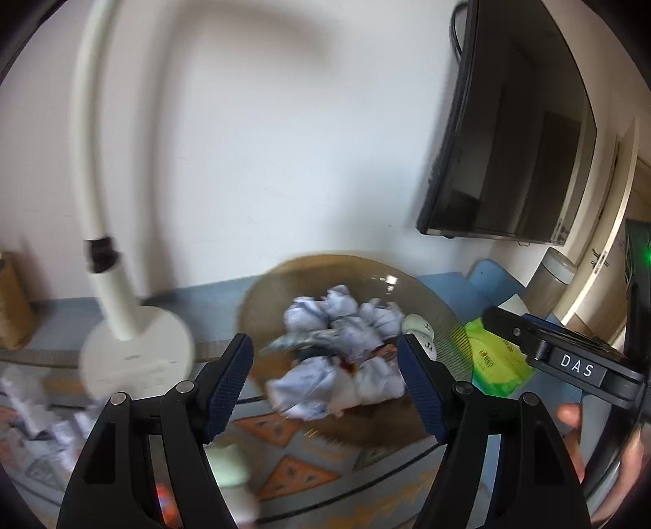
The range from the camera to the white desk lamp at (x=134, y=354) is 22 centimetres.
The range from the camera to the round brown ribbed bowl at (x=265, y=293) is 29 centimetres.
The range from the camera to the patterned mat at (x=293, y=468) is 18 centimetres.
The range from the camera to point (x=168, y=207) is 25 centimetres.
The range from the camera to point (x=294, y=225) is 33 centimetres.
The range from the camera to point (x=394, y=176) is 34 centimetres.
